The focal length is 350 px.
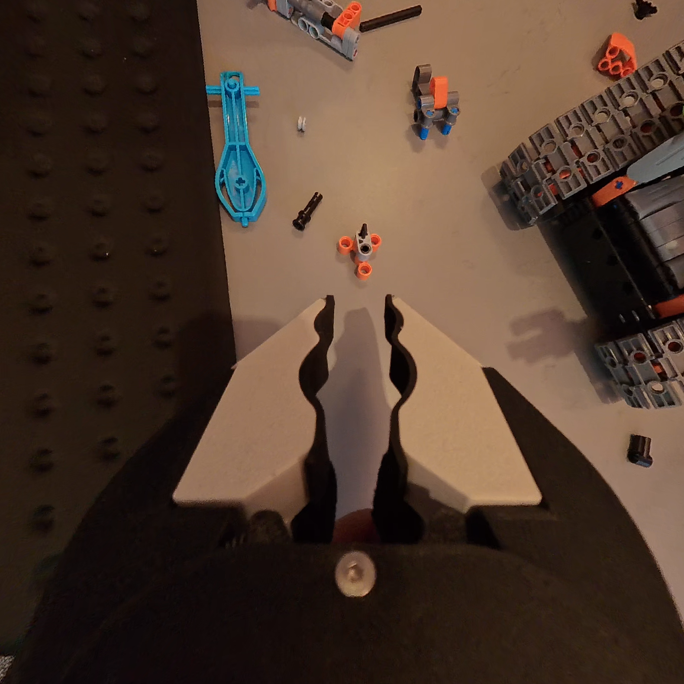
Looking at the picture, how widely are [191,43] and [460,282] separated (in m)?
0.201

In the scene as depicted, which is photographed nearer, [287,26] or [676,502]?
[676,502]

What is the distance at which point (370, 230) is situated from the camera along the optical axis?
0.654ft

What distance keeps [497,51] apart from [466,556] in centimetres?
30.8

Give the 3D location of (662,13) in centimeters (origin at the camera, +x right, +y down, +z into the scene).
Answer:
(25.3, -26.0, 25.3)

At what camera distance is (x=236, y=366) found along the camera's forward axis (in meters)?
0.097

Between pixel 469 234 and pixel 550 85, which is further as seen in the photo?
pixel 550 85

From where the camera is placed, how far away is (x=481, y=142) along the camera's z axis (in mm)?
217

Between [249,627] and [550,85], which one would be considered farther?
[550,85]

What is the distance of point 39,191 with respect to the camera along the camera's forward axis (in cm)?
16.4

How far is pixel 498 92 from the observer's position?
22.5 centimetres

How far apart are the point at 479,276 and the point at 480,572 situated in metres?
0.179

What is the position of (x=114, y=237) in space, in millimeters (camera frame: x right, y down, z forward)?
(-103, -49, 164)

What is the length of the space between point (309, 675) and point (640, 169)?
0.710 ft

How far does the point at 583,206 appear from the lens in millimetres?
178

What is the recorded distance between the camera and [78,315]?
15.7 cm

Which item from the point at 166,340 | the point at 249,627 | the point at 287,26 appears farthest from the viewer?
the point at 287,26

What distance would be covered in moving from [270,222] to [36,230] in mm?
103

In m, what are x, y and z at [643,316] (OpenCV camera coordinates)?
(0.159, -0.014, 0.174)

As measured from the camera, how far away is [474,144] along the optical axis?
0.709 ft

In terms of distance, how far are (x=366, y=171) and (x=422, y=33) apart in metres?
0.116

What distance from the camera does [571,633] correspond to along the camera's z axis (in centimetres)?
4.4

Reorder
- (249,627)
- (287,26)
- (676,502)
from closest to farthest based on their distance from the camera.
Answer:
1. (249,627)
2. (676,502)
3. (287,26)
